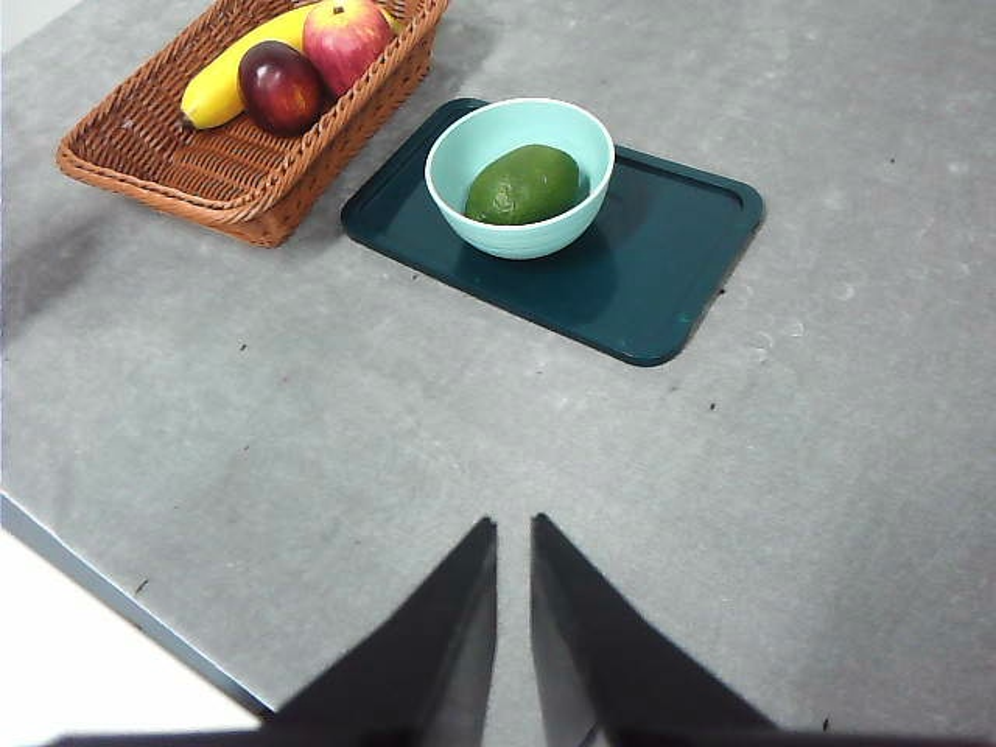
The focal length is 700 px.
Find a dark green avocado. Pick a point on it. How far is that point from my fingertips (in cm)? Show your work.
Where the fingertips would meet: pixel (516, 539), depth ≈ 12.3 cm
Dark green avocado: pixel (526, 184), depth ≈ 44.2 cm
Forward = object depth − fingertip depth = 44.2 − 12.3 = 31.9 cm
Right of the fingertips ≈ 0.9 cm
Down from the fingertips ≈ -14.8 cm
Straight-line distance = √(forward² + right² + down²) = √(31.9² + 0.9² + (-14.8)²) = 35.2 cm
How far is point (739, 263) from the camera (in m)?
0.46
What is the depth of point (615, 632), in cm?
8.3
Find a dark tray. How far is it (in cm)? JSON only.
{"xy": [668, 257], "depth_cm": 46.1}
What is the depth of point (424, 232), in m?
0.50
